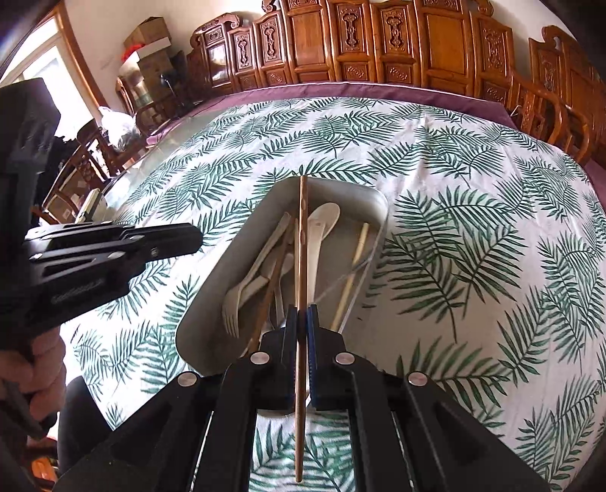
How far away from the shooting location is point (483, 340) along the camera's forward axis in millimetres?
151

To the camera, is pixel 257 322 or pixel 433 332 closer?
pixel 433 332

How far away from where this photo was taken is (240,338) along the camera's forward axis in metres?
0.204

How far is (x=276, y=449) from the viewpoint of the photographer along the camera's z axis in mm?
143

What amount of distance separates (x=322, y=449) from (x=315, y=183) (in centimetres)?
24.8

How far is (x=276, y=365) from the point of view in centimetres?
7.9

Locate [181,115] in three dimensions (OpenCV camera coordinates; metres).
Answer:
(-0.832, -0.975, 1.255)

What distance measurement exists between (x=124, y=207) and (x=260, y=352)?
1.889 ft

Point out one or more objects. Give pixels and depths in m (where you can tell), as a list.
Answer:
- grey metal tray (212,287): 0.194 m
- pale fork (232,306): 0.206 m
- brown chopstick (302,242)

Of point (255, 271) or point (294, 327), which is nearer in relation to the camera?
point (294, 327)

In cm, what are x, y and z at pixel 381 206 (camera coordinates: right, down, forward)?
(7.3, -4.5, 20.1)

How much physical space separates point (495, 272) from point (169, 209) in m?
0.491

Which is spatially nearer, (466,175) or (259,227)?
(259,227)

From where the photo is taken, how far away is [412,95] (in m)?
0.699

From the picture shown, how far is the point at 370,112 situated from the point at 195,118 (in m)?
0.660

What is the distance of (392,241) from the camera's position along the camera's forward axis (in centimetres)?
23.1

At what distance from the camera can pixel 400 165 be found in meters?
0.297

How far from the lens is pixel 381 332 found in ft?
0.603
